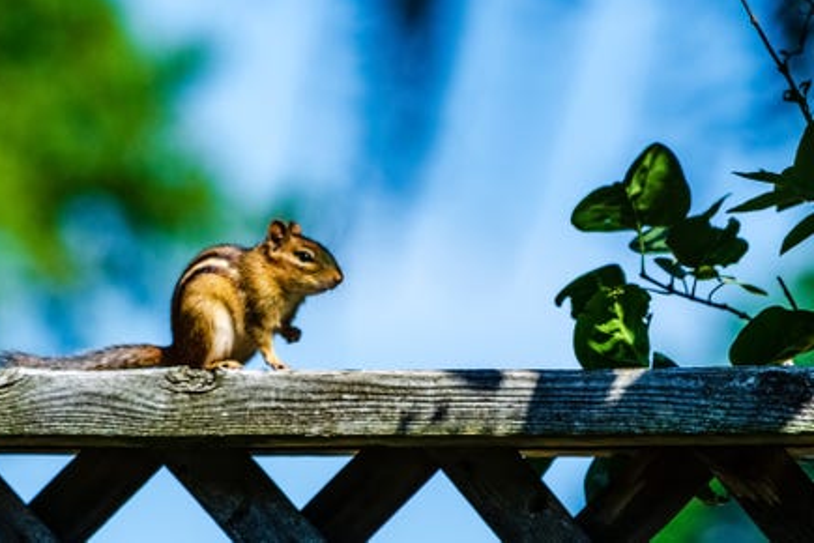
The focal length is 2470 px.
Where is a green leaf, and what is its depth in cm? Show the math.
Position in the image: (614, 328)
Edge pixels: (594, 367), (637, 287)
Span in pixels = √((637 - 594)² + (367 - 287)²) = 91 px
True span ≈ 4.5 cm
Distance from the camera = focal length × true span / span in pixels = 2470 × 4.5 / 91 = 122.1 cm
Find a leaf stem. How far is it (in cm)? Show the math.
Position in the image: (693, 296)
Edge pixels: (640, 276), (751, 319)
Span in pixels = √((751 - 640)² + (319 - 276)²) = 119 px
True span ≈ 6.0 cm
Distance from the camera = focal length × true span / span in pixels = 2470 × 6.0 / 119 = 124.5 cm
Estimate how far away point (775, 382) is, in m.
1.127
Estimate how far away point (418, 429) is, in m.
1.136
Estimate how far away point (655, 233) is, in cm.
126.6
